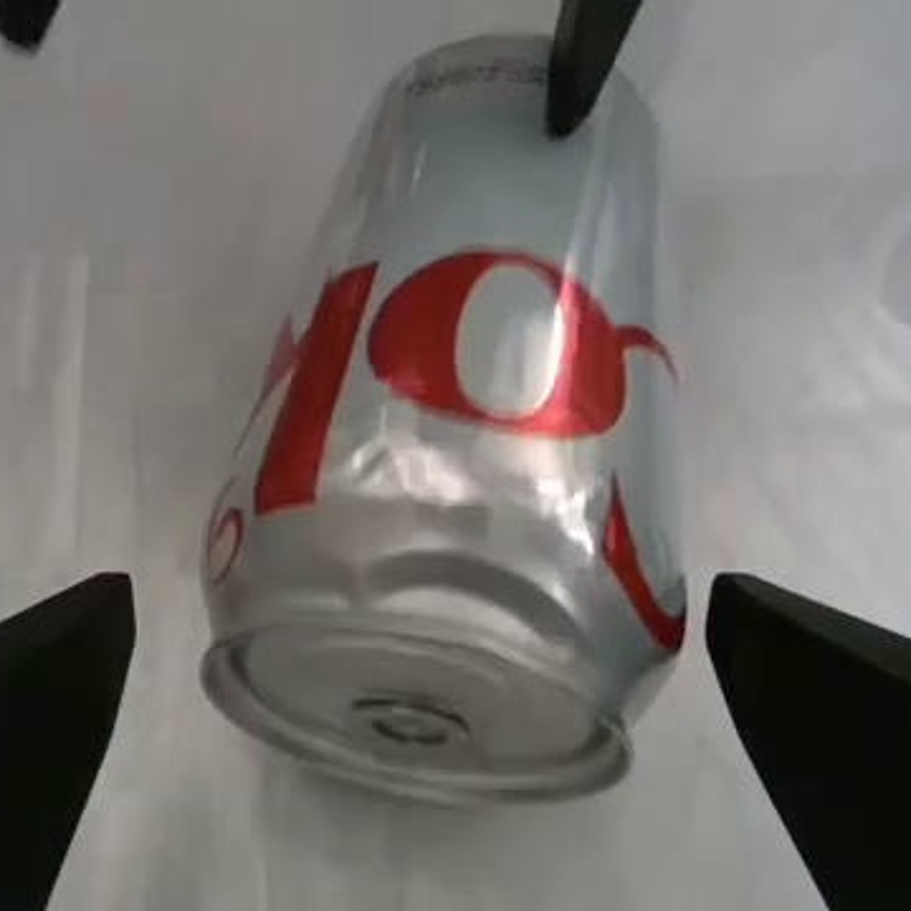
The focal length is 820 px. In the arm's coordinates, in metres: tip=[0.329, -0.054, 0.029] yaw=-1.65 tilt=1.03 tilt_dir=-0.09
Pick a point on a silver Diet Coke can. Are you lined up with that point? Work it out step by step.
Silver Diet Coke can: at (446, 583)
Going straight down, the gripper lands at: (414, 605)
Gap right in the image ≈ 0.002 m
Gap up in the image ≈ -0.010 m (as if seen from straight overhead; perspective puts the point's pixel above the landing spot)
Image right, in the arm's axes = (cos(yaw), sin(yaw)) = (cos(-1.65), sin(-1.65)) = (-0.079, -0.997)
Image up, in the arm's axes = (-sin(yaw), cos(yaw)) = (0.997, -0.079)
Move = gap right × image right + gap up × image up = 0.002 × (-0.079, -0.997) + (-0.010) × (0.997, -0.079) = (-0.010, -0.001) m
Goal = tip + move = (0.329, -0.054) + (-0.010, -0.001) = (0.319, -0.055) m
Distance to move = √((-0.010)² + (-0.001)²) = 0.010 m
Lined up (within 0.02 m)? 0.010 < 0.02, so yes
